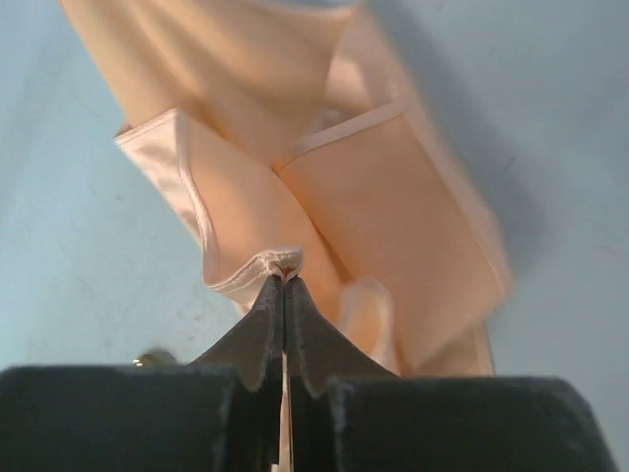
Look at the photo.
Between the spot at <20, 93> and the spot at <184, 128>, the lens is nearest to the spot at <184, 128>.
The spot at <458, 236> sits 23.9 centimeters from the camera.
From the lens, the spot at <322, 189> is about 25.5 centimeters away.
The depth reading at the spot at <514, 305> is 25.9 centimeters.
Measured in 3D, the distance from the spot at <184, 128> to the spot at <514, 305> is 21.6 centimeters.
